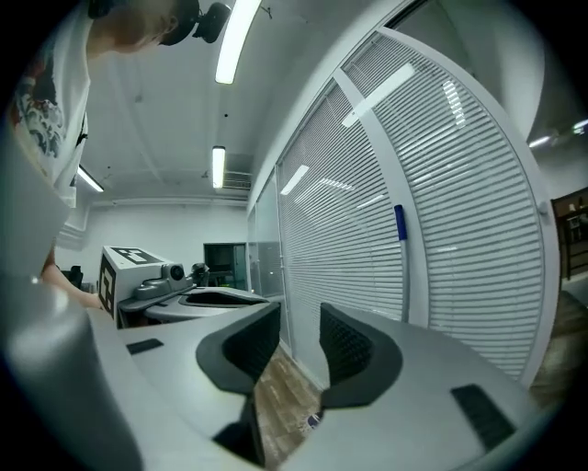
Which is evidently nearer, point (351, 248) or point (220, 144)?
point (351, 248)

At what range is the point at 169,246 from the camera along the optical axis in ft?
9.67

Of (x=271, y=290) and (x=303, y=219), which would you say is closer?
(x=303, y=219)

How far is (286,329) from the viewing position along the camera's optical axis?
145.3 centimetres

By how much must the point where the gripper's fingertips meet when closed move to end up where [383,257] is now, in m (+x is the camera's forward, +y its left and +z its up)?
(0.432, -0.386, -0.047)

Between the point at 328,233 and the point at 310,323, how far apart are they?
2.587 feet

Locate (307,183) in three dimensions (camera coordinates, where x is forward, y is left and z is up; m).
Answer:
(1.098, -0.091, 0.418)

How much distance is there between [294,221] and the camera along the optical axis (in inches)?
51.17

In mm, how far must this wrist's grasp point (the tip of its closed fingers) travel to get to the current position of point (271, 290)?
2013

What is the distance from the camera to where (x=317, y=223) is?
0.98 metres

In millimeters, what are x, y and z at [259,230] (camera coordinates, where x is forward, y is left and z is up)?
(2532, 690, 69)

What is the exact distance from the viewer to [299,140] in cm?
120.9

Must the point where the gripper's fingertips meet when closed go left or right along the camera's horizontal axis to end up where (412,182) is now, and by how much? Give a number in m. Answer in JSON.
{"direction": "right", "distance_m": 0.447}

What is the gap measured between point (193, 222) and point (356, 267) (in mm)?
4194

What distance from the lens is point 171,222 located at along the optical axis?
303.5 centimetres

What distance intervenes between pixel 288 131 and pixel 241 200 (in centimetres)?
284.1

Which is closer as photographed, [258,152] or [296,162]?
[296,162]

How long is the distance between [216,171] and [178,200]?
1857 millimetres

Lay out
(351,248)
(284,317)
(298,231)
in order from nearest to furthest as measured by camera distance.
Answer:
(351,248) → (298,231) → (284,317)

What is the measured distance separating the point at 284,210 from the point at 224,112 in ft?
7.73

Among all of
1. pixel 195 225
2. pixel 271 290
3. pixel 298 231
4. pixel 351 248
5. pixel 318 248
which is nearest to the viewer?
pixel 351 248

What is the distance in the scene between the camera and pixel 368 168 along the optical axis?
0.59 metres

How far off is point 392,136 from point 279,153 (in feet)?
4.61

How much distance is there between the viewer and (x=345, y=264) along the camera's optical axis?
0.74 meters

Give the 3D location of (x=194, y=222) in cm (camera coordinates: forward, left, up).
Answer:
(335.5, 286.7, 33.6)

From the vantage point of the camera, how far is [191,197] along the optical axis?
10.490 ft

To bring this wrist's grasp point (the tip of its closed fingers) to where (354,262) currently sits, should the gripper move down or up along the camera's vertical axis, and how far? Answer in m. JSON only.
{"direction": "down", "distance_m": 0.097}
